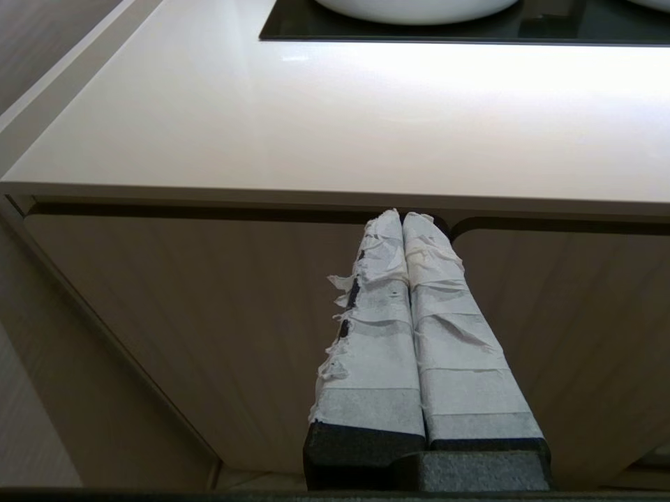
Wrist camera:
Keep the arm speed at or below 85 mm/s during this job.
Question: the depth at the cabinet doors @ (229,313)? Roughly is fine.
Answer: approximately 21 inches

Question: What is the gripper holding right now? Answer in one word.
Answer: Nothing

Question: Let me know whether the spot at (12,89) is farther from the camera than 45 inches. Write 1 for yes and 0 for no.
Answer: 0

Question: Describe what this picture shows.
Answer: A gripper with two closed fingers wrapped in worn white tape points toward wood-look cabinet fronts below a pale countertop, with white round items on a black glossy surface at the top.

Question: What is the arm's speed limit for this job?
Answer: 85 mm/s

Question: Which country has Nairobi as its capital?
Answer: Kenya

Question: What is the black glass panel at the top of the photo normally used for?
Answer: It looks like a cooktop, which is used for heating pots and pans to cook food.

